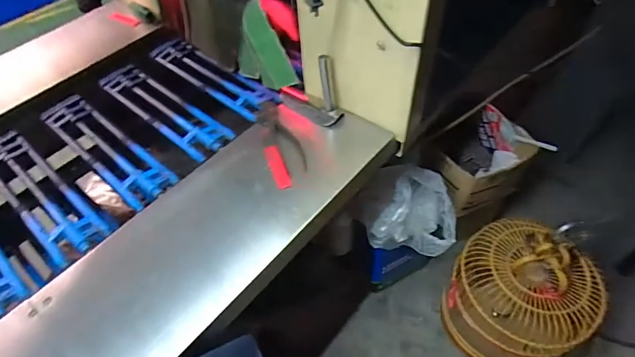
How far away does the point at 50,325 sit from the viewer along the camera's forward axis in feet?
1.716

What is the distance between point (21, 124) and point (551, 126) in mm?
1793

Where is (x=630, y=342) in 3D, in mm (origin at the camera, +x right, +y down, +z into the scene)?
(902, 471, 1119)

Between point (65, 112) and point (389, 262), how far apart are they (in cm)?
90.8

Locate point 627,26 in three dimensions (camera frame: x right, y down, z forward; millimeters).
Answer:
(1063, -521, 1331)

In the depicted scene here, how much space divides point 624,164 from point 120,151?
5.506 feet

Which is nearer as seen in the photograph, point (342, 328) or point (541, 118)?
point (342, 328)

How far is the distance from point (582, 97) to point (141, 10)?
156.1 cm

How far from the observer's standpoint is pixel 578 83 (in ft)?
4.892

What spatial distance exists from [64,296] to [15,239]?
0.445 meters

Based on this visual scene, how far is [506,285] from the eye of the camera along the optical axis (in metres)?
0.912

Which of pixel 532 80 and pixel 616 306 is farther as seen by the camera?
pixel 532 80

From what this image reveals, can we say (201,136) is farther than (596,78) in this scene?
No

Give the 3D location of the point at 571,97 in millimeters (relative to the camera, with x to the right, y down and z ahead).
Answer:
(998, -320, 1524)

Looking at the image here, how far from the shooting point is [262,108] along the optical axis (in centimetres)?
78.7

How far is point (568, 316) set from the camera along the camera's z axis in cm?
88.4

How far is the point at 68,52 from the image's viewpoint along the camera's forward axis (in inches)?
54.47

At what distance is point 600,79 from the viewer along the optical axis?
143.4 centimetres

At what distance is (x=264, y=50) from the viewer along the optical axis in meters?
0.716

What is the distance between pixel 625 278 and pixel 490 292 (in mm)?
621

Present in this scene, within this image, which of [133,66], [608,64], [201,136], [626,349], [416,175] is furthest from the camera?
[608,64]

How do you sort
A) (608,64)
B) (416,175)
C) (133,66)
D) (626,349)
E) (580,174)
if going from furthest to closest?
(580,174)
(608,64)
(626,349)
(133,66)
(416,175)

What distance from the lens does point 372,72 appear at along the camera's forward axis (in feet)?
2.137
